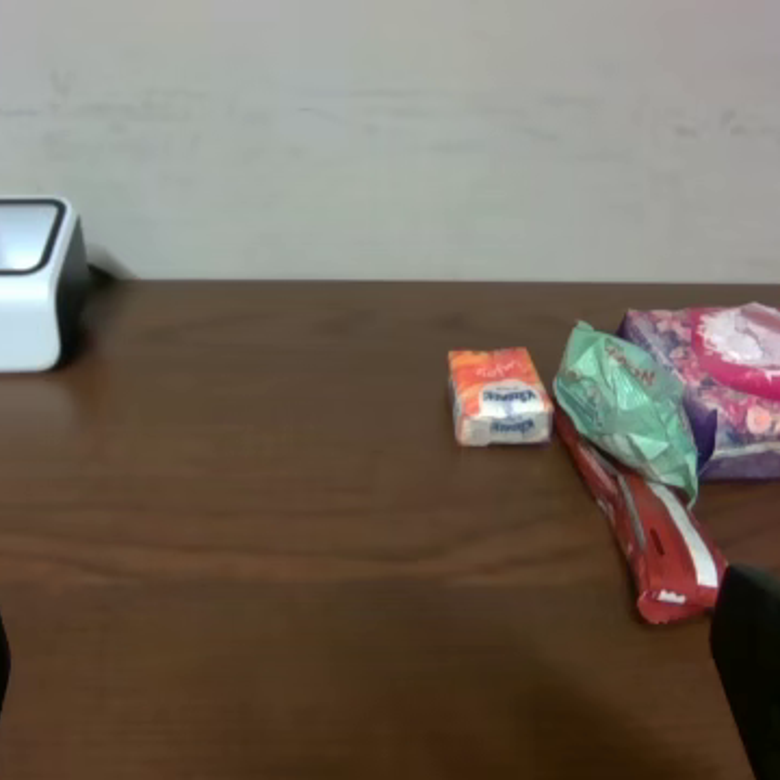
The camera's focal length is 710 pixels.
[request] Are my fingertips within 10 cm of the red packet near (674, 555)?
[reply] no
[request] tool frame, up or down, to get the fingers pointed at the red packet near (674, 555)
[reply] down
